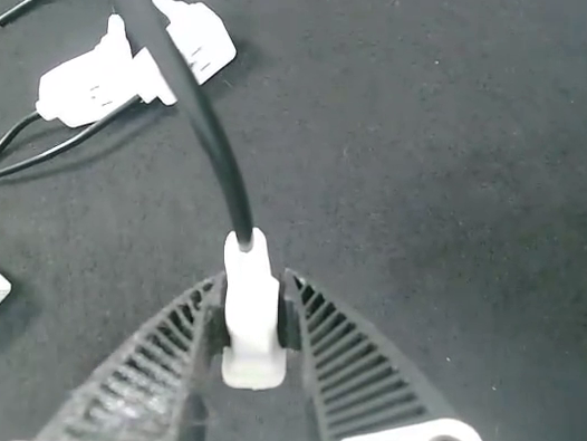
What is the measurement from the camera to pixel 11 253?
0.261 meters

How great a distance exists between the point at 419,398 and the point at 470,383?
0.123 meters

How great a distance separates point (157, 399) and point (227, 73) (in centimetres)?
21.5

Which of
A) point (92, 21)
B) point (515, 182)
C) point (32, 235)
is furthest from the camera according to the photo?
point (92, 21)

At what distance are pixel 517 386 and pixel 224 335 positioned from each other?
0.419 ft

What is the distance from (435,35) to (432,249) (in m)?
0.111

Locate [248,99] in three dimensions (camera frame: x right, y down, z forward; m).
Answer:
(-0.023, -0.063, 0.263)

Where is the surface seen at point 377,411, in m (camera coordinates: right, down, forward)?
(0.014, 0.032, 0.087)

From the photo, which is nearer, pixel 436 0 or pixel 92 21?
pixel 436 0

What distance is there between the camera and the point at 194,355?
99 mm

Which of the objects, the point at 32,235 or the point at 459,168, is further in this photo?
the point at 32,235

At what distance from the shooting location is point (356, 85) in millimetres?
252

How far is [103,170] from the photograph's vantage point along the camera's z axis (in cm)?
26.7

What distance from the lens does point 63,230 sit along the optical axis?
26.0 cm

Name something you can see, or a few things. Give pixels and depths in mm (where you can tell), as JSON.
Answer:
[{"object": "white two-prong plug", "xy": [251, 323], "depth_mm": 123}, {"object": "thick black cable", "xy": [179, 83]}]

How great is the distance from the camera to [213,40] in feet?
0.851

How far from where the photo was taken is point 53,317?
0.802 ft

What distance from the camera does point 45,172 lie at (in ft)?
0.902
